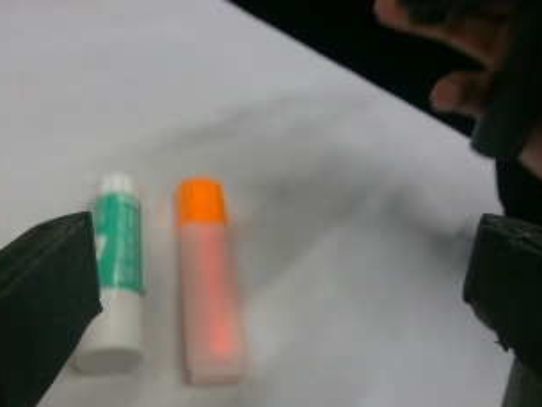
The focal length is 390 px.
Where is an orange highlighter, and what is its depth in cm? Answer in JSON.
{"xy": [215, 336], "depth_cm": 16.5}
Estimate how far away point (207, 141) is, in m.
0.28
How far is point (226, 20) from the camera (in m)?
0.45
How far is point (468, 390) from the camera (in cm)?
19.5
